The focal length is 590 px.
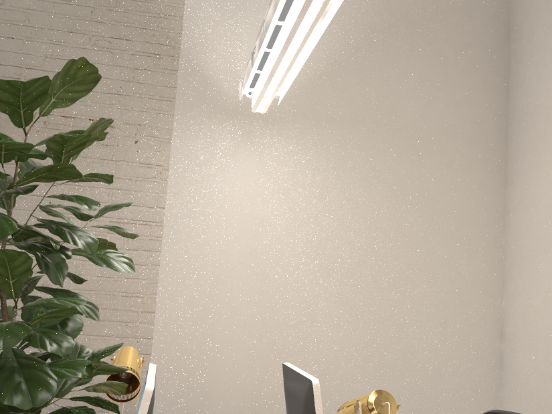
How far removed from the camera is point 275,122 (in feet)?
11.0

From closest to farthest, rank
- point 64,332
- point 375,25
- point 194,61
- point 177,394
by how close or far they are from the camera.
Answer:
point 64,332
point 177,394
point 194,61
point 375,25

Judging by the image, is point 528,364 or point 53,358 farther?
point 528,364

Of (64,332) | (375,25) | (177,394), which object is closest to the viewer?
(64,332)

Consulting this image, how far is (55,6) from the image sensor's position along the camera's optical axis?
10.5ft

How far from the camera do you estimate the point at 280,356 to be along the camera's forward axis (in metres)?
3.16

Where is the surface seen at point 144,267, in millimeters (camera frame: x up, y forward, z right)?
(-320, 3096, -691)

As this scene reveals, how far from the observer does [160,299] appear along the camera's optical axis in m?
3.09

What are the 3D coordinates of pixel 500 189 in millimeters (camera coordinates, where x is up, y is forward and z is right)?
(103, 3546, 1336)

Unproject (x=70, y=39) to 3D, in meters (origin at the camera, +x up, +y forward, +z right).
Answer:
(0.90, 3.19, -1.10)

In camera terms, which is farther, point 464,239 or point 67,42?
point 464,239

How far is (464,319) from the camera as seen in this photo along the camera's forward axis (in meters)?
3.39

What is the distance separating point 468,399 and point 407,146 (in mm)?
1480

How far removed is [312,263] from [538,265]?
120 cm

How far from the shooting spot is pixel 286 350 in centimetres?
318

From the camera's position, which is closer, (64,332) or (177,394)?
(64,332)

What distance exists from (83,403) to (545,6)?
3.28 meters

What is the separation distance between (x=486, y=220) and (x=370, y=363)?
1.09m

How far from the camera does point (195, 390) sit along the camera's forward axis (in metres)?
3.06

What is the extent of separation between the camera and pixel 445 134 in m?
3.53

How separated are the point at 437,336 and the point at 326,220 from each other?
91 cm

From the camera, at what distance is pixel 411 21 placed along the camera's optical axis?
3591 millimetres

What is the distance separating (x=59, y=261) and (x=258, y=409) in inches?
93.8
